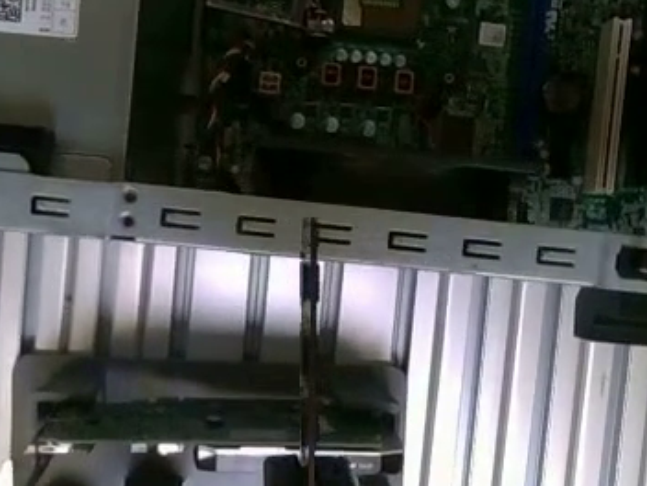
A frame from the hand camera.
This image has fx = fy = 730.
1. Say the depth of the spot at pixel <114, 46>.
Approximately 21.9 centimeters.
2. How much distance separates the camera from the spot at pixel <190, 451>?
Approximately 37.0 centimeters.
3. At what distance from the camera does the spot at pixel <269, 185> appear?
Approximately 23.0 centimeters.
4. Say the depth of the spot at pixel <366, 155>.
Approximately 22.8 centimeters.
